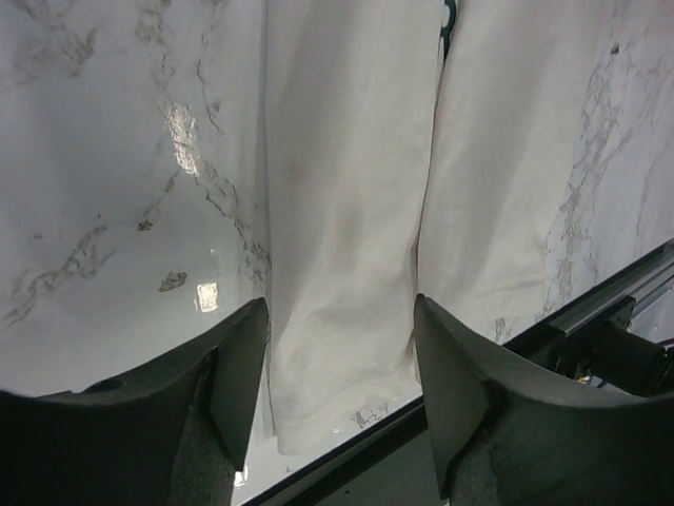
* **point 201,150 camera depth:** 5.7 inches
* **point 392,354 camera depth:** 10.0 inches
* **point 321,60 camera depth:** 6.3 inches
